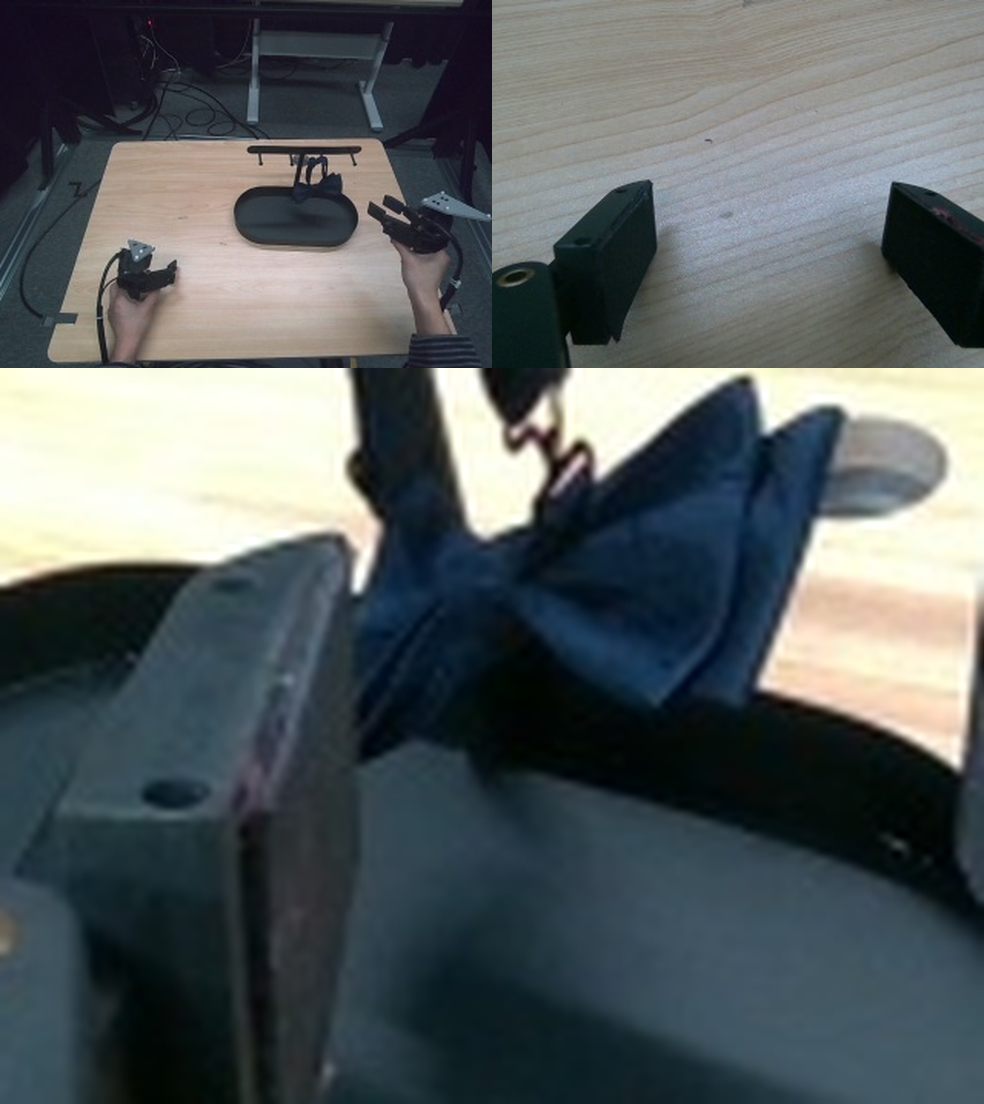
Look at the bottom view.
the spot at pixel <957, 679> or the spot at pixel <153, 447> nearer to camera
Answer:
The spot at pixel <957, 679>.
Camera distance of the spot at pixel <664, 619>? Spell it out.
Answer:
Twenty-four centimetres.
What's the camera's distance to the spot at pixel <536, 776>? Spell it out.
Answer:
Thirty-six centimetres.
